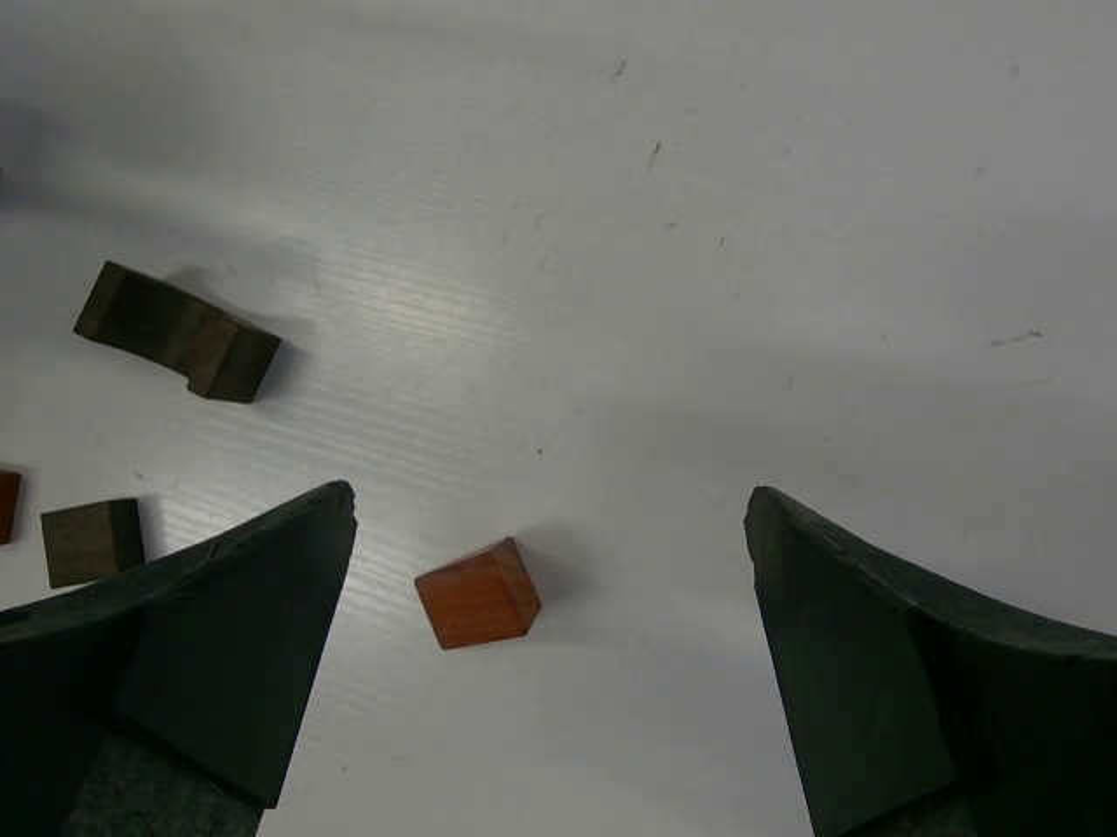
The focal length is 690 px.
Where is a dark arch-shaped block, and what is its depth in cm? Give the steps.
Position in the image: (177, 333)
Edge pixels: (162, 365), (196, 296)
Apparent size = √((196 − 162)² + (365 − 296)²) = 77 px
Real size ≈ 2.9 cm
Distance = focal length × real size / apparent size = 690 × 2.9 / 77 = 26.0 cm
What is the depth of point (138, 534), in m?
0.27
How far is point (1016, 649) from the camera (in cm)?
6.2
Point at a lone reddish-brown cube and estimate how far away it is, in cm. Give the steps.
Position in the image: (475, 595)
Edge pixels: (462, 558), (496, 640)
Apparent size = √((496 − 462)² + (640 − 558)²) = 89 px
Real size ≈ 3.0 cm
Distance = focal length × real size / apparent size = 690 × 3.0 / 89 = 23.3 cm
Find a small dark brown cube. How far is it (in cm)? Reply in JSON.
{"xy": [93, 543], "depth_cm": 25.9}
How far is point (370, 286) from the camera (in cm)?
26.9
